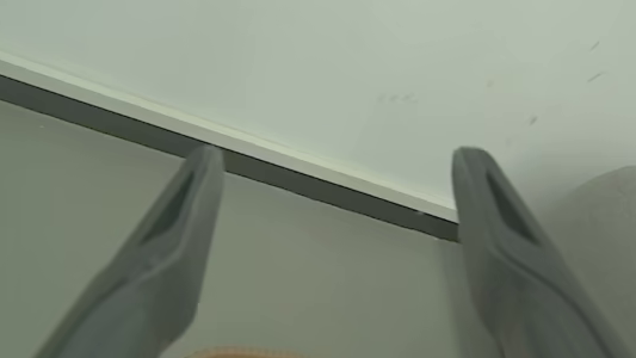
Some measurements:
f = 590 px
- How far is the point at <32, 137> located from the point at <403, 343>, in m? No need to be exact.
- 0.52 meters
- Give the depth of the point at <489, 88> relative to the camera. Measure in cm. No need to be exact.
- 73 centimeters
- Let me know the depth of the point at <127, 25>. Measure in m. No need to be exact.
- 0.65 meters
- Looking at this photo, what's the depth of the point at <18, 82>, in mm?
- 685 millimeters
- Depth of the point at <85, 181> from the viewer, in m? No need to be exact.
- 0.69 meters
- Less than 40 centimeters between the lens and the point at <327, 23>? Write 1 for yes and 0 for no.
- 0
